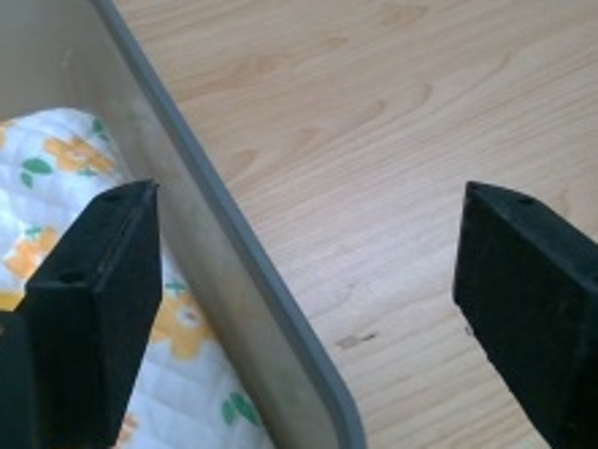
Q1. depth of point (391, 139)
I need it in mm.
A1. 325 millimeters

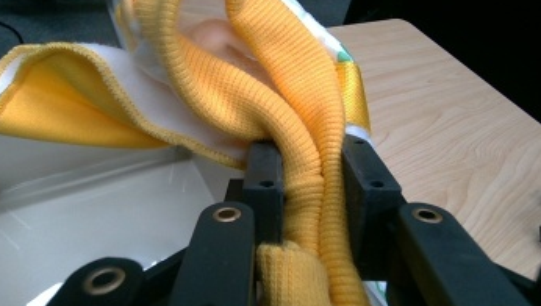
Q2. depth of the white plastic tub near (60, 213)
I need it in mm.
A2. 280 millimeters

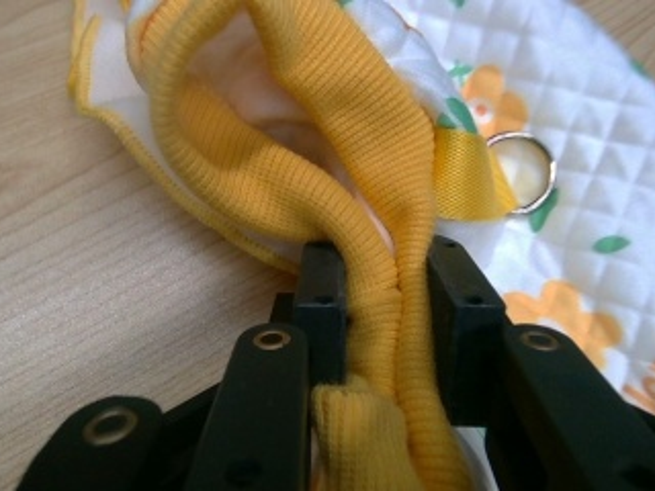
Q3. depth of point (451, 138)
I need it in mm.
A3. 87 millimeters

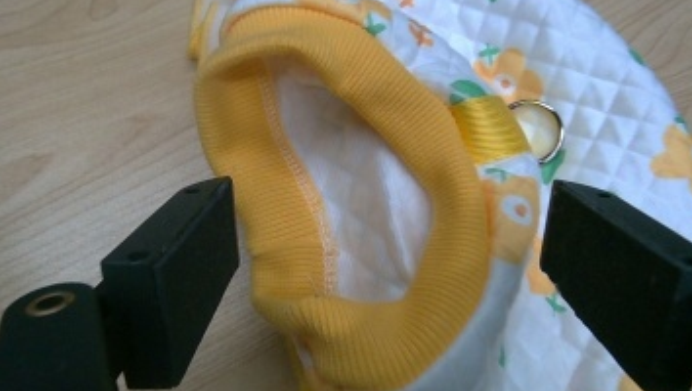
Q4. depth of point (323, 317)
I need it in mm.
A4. 97 millimeters

